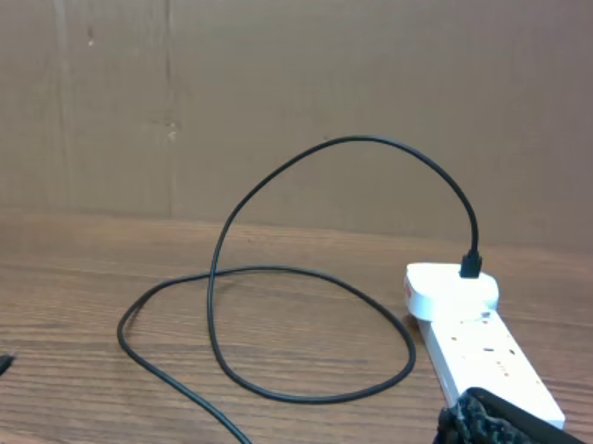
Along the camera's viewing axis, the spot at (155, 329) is 0.416 m out.
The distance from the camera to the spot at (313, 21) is 0.562 m.
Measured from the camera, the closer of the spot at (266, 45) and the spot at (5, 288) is the spot at (5, 288).
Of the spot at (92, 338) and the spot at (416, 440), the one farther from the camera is the spot at (92, 338).
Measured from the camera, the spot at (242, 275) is 0.516 m away.
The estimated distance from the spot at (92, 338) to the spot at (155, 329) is 0.054 m.
